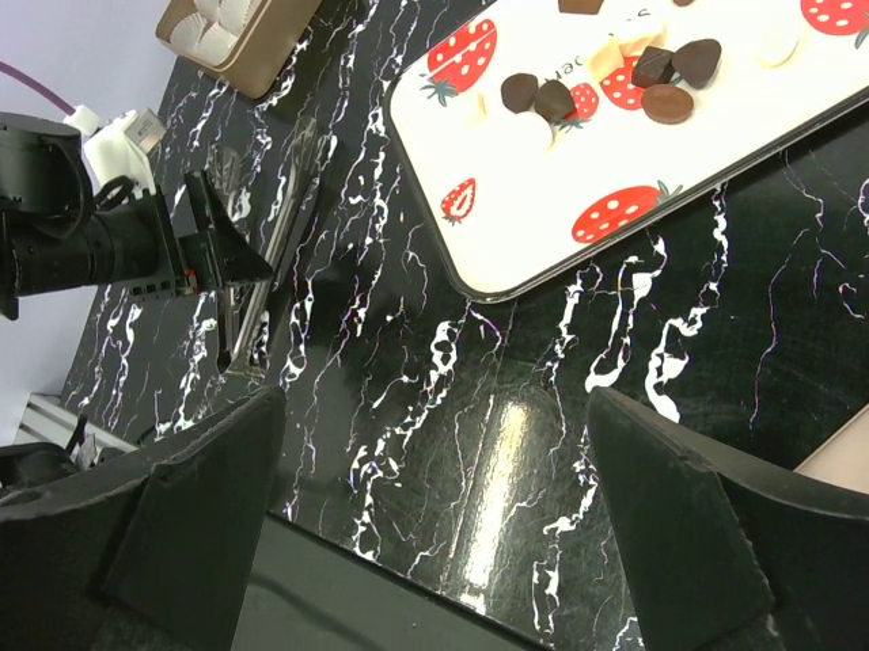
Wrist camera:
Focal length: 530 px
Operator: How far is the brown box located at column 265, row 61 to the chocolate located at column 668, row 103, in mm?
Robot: 454 mm.
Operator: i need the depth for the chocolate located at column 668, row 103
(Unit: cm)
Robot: 37.5 cm.
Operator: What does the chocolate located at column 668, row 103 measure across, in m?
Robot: 0.034 m.
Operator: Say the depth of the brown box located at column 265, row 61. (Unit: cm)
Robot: 60.4 cm.
